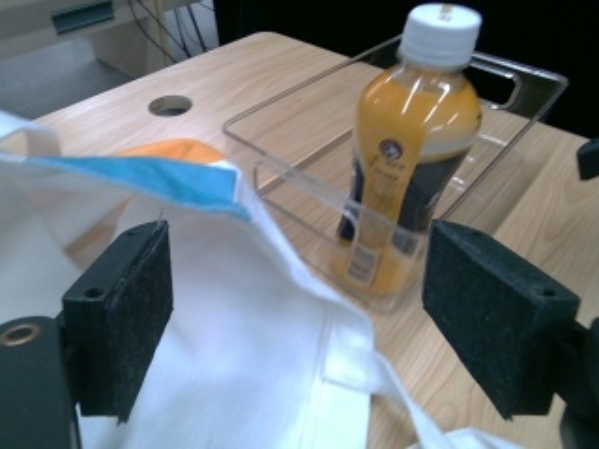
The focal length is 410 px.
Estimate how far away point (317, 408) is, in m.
0.220
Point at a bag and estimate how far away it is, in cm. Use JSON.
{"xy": [268, 369], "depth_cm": 21.6}
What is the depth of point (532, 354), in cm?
6.8
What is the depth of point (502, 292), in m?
0.073
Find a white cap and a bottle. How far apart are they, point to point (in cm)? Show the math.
White cap: at (442, 23), depth ≈ 16.3 cm
Bottle: at (418, 109), depth ≈ 18.1 cm
Offset in the image plane ≈ 3.0 cm
Depth offset = 18.1 - 16.3 = 1.8 cm
Total distance = sqrt(offset in the image plane^2 + depth offset^2) = sqrt(3.0^2 + 1.8^2) = 3.5 cm
